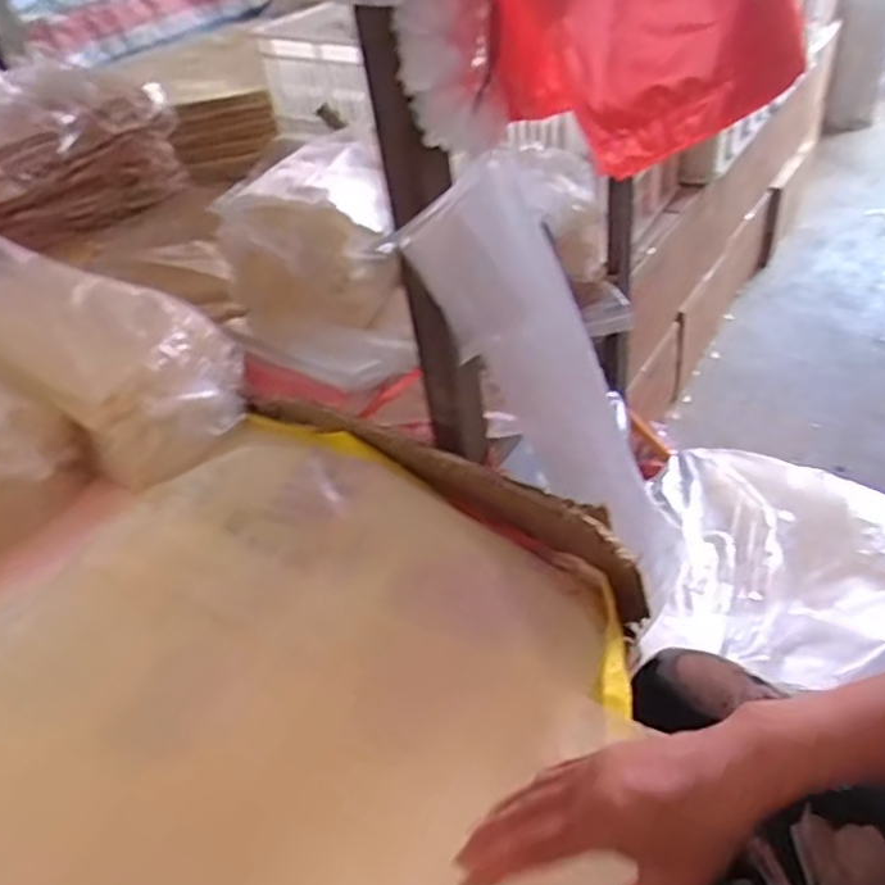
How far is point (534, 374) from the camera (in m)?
0.551
